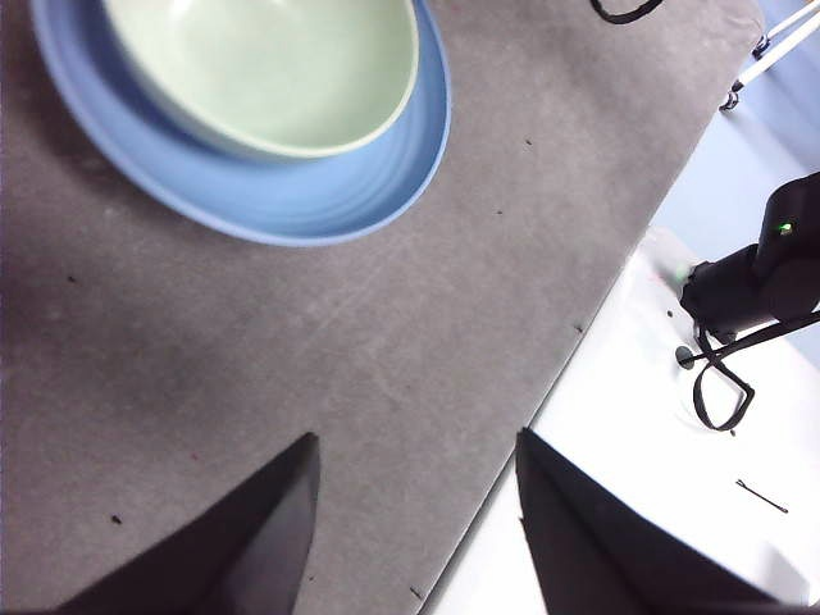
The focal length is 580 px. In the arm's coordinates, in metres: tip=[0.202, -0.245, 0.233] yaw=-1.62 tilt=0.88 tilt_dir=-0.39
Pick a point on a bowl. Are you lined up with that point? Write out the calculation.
Bowl: at (263, 77)
Spot straight below the gripper: (268, 532)
Offset right in the image ≈ -0.038 m
Offset up in the image ≈ 0.271 m
Image right, in the arm's axes = (cos(yaw), sin(yaw)) = (cos(-1.62), sin(-1.62)) = (-0.049, -0.999)
Image up, in the arm's axes = (-sin(yaw), cos(yaw)) = (0.999, -0.049)
Move = offset right · image right + offset up · image up = -0.038 · (-0.049, -0.999) + 0.271 · (0.999, -0.049) = (0.273, 0.025) m
Target = tip + move = (0.202, -0.245) + (0.273, 0.025) = (0.475, -0.220) m
Distance to move = √(0.273² + 0.025²) = 0.274 m
Lined up (within 0.02 m)? 0.274 ≥ 0.02, so no
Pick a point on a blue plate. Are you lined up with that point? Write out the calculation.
Blue plate: at (342, 197)
Spot straight below the gripper: (268, 532)
Offset right in the image ≈ 0.022 m
Offset up in the image ≈ 0.202 m
Image right, in the arm's axes = (cos(yaw), sin(yaw)) = (cos(-1.62), sin(-1.62)) = (-0.049, -0.999)
Image up, in the arm's axes = (-sin(yaw), cos(yaw)) = (0.999, -0.049)
Move = offset right · image right + offset up · image up = 0.022 · (-0.049, -0.999) + 0.202 · (0.999, -0.049) = (0.201, -0.032) m
Target = tip + move = (0.202, -0.245) + (0.201, -0.032) = (0.403, -0.277) m
Distance to move = √(0.201² + (-0.032)²) = 0.204 m
Lined up (within 0.02 m)? 0.204 ≥ 0.02, so no
